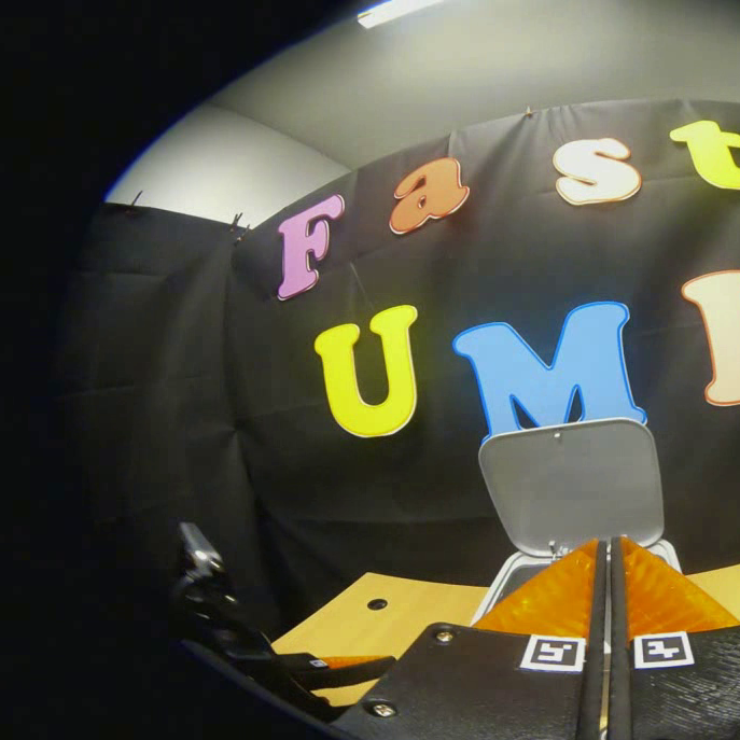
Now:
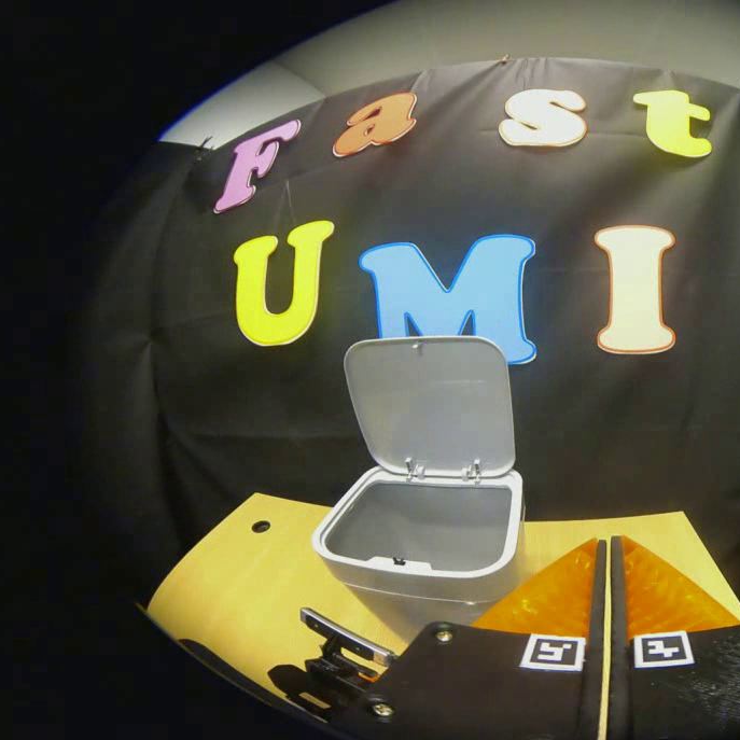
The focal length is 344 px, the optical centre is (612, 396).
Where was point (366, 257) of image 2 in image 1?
[459, 342]
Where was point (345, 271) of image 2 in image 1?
[439, 357]
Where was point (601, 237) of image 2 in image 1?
[688, 290]
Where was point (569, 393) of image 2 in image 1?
[689, 449]
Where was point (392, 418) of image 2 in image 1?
[533, 505]
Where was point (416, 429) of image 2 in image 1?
[559, 513]
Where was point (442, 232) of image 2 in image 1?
[531, 306]
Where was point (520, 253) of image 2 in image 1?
[616, 320]
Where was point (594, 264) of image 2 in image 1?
[687, 319]
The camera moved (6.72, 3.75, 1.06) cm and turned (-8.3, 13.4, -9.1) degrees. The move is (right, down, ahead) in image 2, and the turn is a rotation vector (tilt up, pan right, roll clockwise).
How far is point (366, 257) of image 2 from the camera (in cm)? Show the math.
Same point in image 1: (459, 342)
Lens distortion: too large to triangulate
Depth: about 50.3 cm
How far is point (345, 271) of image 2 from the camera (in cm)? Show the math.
Same point in image 1: (439, 357)
Lens distortion: too large to triangulate
Depth: about 49.7 cm
